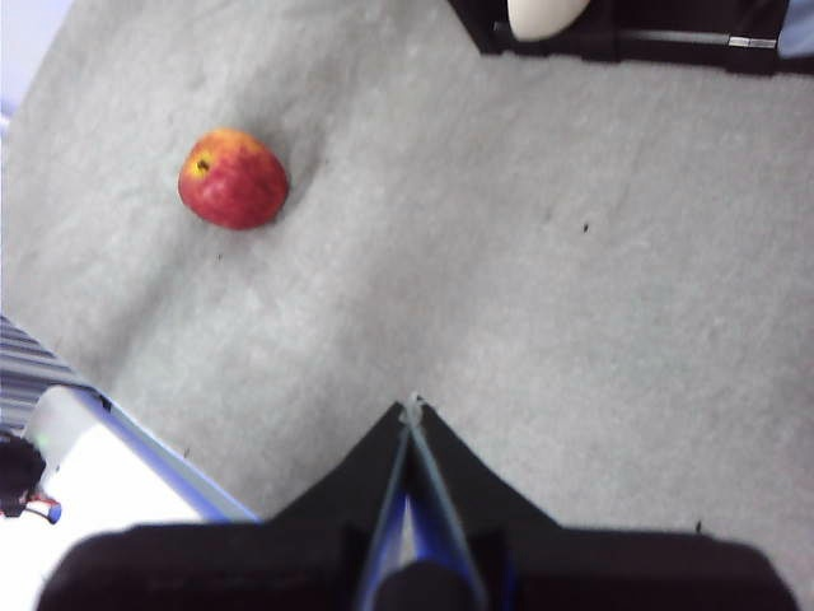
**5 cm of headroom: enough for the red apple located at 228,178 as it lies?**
no

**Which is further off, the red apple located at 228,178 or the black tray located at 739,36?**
red apple

